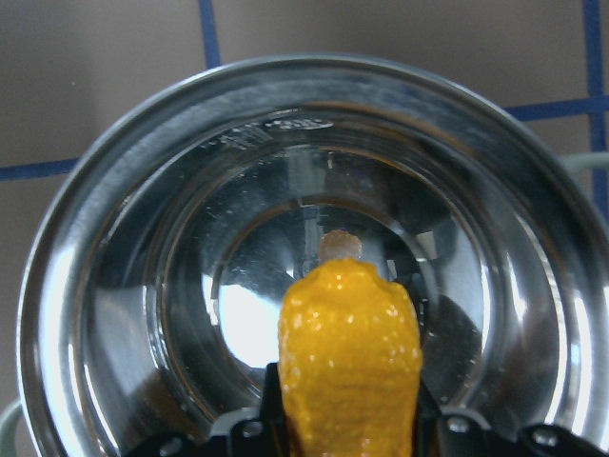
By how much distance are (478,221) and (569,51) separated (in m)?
0.154

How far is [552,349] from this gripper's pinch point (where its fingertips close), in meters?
0.088

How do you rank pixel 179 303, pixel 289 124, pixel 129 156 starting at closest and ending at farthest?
pixel 129 156 < pixel 289 124 < pixel 179 303

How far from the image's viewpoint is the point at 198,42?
291 millimetres

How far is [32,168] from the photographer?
12.15 inches

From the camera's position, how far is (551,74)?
278 mm

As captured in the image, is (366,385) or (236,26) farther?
(236,26)

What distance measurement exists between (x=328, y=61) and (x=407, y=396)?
0.119 m

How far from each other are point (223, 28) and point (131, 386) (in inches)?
8.78

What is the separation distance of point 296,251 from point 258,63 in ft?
0.372

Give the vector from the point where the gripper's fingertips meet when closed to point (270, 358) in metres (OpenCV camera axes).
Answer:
(-0.034, 0.017, 0.095)

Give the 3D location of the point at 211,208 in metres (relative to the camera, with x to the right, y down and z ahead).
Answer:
(-0.051, -0.009, 0.228)

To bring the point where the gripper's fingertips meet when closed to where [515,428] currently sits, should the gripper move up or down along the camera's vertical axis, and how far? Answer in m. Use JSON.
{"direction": "down", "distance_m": 0.031}

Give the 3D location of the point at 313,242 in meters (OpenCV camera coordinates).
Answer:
(0.002, 0.009, 0.245)

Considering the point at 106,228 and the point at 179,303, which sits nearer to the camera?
the point at 106,228

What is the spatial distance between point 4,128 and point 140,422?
23.8 centimetres

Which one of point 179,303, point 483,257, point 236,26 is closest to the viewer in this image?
point 483,257

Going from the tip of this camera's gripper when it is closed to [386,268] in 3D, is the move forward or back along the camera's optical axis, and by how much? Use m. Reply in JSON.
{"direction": "forward", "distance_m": 0.087}

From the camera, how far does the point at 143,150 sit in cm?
15.7

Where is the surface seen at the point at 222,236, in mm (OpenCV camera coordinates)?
(-48, 6, 240)

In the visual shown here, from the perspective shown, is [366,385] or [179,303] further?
[179,303]

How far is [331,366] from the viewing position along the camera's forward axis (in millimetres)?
118

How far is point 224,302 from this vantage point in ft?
0.829

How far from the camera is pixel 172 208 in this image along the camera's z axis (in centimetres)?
20.6

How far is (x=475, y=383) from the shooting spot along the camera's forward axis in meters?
0.218

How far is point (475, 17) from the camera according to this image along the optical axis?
278mm

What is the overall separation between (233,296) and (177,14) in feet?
0.621
